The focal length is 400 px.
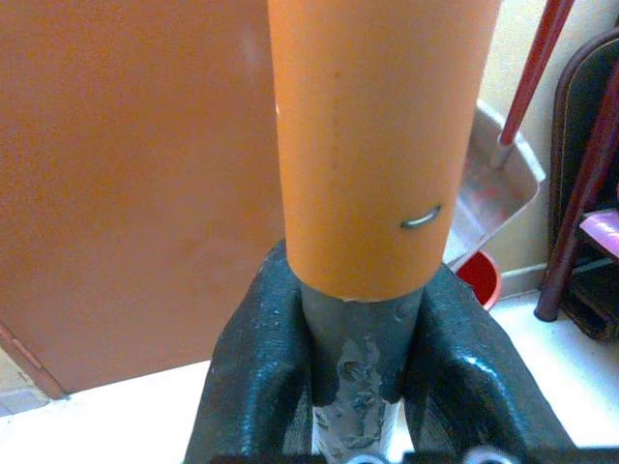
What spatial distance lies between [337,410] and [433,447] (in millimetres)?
19

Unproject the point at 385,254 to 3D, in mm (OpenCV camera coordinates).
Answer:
(10, 3, 55)

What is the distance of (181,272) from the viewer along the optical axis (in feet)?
2.78

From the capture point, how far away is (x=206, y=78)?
0.66 m

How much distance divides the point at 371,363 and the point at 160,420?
0.98 m

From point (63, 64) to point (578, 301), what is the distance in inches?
45.28

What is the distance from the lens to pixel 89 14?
0.58 m

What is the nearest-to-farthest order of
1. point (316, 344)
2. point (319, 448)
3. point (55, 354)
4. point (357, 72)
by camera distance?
point (357, 72), point (316, 344), point (319, 448), point (55, 354)

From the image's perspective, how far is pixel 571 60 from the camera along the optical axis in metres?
0.72

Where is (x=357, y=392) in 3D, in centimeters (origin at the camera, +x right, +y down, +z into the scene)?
(0.8, 3.0, 7.2)

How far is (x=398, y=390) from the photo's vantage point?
7.6cm

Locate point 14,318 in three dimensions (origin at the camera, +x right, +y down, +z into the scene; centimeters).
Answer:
(-63.3, 18.6, 83.3)

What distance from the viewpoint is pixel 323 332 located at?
0.212ft

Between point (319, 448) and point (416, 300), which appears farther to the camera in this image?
point (319, 448)

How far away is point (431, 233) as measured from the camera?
0.06 metres

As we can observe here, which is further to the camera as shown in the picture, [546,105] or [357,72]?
[546,105]

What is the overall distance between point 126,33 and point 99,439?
2.723 feet

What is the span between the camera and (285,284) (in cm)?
7.0

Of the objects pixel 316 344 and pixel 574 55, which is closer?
pixel 316 344

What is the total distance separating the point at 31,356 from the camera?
2.916ft

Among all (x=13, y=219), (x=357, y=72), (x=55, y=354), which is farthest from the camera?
(x=55, y=354)

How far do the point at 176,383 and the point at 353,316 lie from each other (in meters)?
1.02
